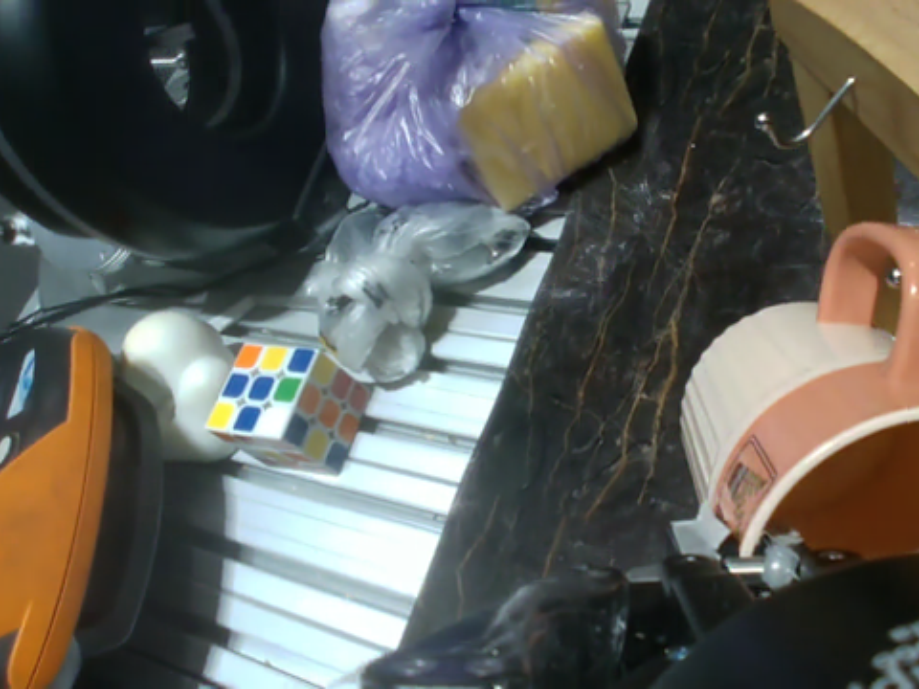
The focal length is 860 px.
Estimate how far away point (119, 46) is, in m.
0.462
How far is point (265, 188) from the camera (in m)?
0.547
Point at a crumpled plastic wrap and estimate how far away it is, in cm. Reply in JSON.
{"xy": [389, 288], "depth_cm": 48.6}
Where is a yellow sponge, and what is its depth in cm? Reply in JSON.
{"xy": [552, 119], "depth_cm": 49.4}
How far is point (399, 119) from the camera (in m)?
0.496
